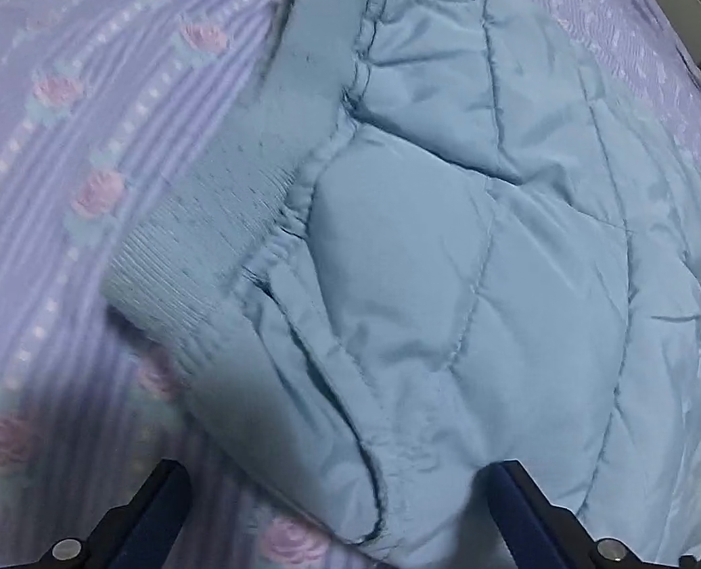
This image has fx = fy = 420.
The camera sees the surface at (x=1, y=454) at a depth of 9 centimetres.
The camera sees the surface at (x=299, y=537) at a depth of 11 centimetres.
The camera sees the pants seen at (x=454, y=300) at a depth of 11 centimetres.
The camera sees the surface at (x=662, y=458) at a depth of 12 centimetres.
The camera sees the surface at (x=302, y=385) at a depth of 10 centimetres.
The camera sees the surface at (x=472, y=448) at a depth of 10 centimetres.
